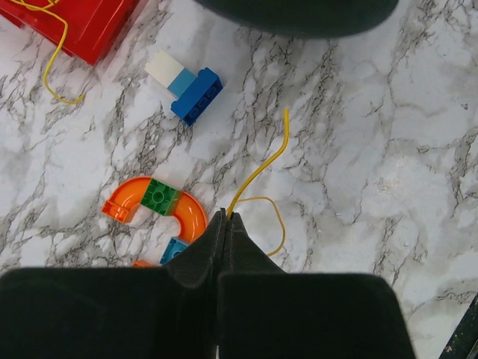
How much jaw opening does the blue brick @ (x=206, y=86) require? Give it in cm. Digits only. 3.4
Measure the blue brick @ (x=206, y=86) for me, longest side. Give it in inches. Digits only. 2.5
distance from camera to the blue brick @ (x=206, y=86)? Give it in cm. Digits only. 32.9
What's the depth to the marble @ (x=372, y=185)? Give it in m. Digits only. 0.332
